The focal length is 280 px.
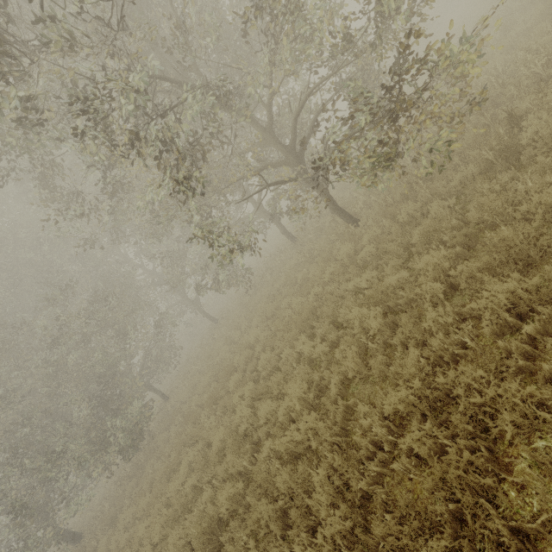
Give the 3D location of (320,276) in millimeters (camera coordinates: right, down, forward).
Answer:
(1516, 15, 9422)

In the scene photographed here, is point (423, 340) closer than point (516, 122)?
Yes

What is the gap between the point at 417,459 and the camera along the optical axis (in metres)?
3.43

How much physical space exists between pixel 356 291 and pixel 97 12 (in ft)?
35.2

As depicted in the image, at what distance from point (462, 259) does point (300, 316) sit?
4469 mm

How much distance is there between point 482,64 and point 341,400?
700 cm

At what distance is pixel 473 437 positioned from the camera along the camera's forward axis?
10.5 ft

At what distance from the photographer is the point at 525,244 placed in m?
3.79

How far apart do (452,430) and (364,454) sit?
1345 mm

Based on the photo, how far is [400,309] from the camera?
565cm

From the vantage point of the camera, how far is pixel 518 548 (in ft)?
7.57

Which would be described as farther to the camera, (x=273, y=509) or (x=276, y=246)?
(x=276, y=246)

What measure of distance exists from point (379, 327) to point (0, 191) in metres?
19.5

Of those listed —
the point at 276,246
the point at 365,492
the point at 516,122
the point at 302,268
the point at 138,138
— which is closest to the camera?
the point at 365,492

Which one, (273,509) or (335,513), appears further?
(273,509)

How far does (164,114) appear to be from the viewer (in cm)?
548

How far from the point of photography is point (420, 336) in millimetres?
4375

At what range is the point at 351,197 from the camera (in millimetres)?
13055

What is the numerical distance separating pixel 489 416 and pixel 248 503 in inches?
190

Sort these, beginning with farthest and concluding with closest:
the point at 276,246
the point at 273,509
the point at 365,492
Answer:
the point at 276,246 → the point at 273,509 → the point at 365,492

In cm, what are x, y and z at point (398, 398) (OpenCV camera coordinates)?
(163, 163, 368)

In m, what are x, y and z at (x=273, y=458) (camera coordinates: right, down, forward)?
(-0.04, 3.71, 5.61)

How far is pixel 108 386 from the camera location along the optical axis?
13.6m
